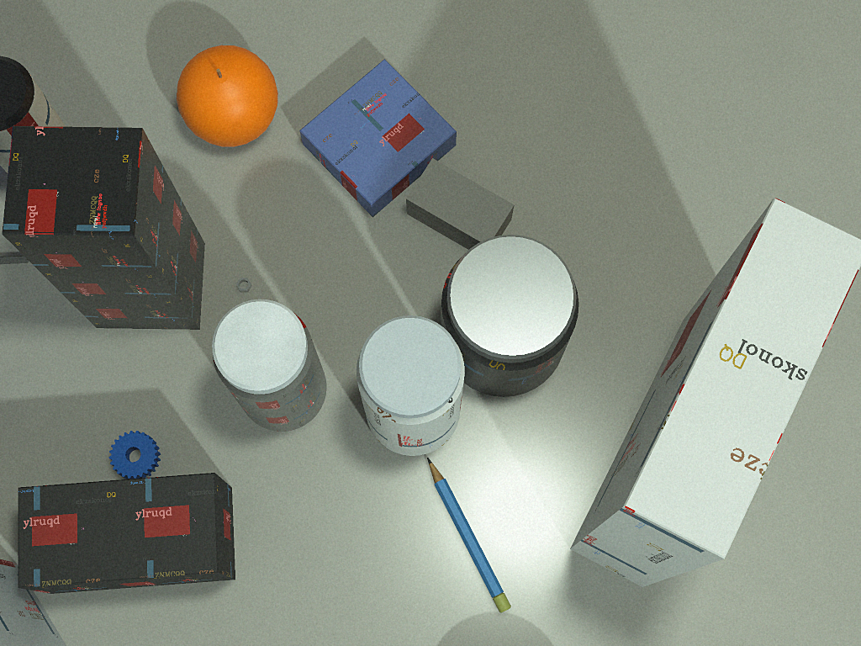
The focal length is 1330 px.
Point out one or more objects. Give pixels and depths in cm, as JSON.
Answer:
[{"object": "jar", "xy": [411, 384], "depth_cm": 79.0}, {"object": "pencil", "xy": [469, 540], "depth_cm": 91.0}]

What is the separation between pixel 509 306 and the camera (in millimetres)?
843

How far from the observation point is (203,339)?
95.4 centimetres

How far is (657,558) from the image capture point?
76.3 centimetres

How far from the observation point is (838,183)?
3.225 ft

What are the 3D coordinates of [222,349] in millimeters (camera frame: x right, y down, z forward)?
(-126, 16, 807)

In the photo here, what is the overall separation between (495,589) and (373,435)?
136mm

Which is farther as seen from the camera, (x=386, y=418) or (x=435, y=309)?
(x=435, y=309)

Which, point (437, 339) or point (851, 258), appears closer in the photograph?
point (851, 258)

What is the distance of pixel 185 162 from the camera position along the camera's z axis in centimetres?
98.7

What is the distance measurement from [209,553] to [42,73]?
0.40 metres

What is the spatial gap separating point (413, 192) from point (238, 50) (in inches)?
6.30

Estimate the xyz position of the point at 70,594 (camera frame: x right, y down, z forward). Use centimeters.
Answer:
(-24.7, 18.6, 91.0)

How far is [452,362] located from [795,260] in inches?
8.31

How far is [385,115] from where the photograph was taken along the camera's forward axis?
96.5 centimetres

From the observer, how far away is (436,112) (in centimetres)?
96.6

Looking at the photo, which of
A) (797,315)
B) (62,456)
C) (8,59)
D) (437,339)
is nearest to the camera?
(797,315)

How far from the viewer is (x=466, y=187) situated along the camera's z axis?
947mm
